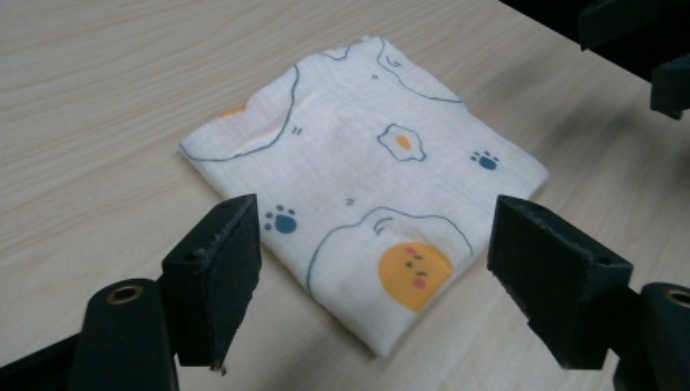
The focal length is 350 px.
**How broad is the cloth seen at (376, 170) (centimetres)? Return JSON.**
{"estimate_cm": 14.0}

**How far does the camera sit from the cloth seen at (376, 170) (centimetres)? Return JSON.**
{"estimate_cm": 18.3}

